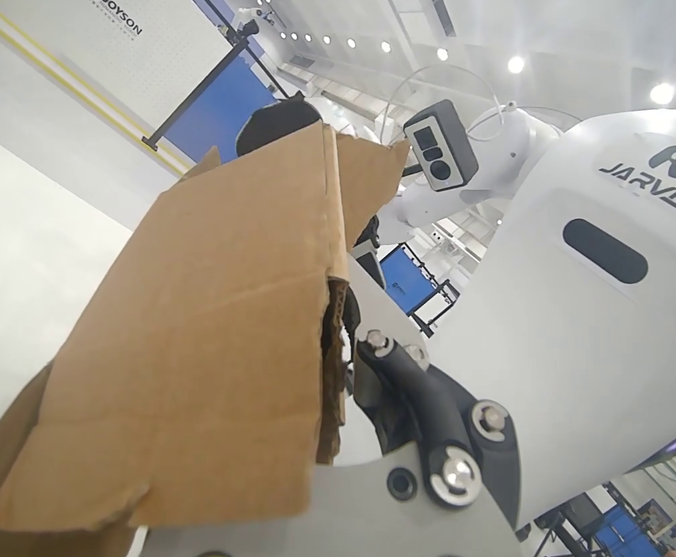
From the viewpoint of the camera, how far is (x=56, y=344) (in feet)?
1.04

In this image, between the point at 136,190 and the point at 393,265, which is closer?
the point at 136,190

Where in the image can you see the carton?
(208, 314)

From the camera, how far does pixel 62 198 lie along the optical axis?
464mm

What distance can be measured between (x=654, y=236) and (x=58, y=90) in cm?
300.8

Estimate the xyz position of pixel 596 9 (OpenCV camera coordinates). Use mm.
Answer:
(3059, -3159, 3309)

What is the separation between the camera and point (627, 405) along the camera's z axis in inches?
8.91

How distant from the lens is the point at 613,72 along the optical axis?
3.74m

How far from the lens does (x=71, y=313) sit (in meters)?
0.36

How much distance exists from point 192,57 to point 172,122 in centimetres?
53.8

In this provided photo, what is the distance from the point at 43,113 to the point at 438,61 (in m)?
5.80

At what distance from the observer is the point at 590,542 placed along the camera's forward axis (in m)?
3.06

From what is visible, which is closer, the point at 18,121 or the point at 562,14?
the point at 18,121

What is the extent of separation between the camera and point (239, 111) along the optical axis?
2626 millimetres

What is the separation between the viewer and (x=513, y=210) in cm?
32.7

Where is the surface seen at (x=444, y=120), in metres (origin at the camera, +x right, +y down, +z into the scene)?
(0.082, -0.122, 0.238)

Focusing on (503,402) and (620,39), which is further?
(620,39)

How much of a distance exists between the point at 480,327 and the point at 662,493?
20.737 ft
